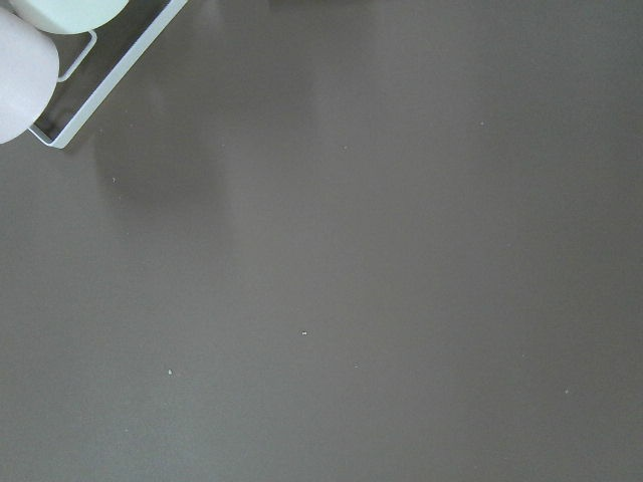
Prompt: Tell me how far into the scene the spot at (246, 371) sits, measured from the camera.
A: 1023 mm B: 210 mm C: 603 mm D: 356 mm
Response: D

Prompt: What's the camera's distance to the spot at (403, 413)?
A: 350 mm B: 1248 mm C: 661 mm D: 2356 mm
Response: A

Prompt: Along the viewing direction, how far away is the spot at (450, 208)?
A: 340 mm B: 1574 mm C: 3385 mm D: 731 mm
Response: A

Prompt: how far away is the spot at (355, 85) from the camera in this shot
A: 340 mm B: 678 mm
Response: A

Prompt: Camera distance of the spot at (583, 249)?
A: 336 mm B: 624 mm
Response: A

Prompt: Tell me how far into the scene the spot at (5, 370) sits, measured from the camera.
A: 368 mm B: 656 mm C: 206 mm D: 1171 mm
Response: A

